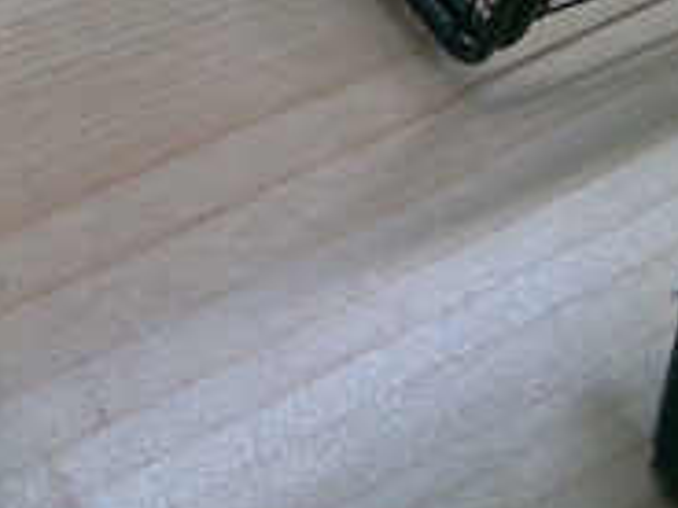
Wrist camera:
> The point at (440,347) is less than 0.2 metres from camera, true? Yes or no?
Yes
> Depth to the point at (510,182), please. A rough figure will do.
0.12 metres
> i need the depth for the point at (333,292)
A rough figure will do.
0.11 metres
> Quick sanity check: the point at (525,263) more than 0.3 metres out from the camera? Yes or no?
No
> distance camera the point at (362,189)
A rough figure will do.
0.12 metres
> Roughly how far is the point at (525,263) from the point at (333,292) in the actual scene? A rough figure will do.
0.03 metres
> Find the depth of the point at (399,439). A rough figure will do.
0.10 metres
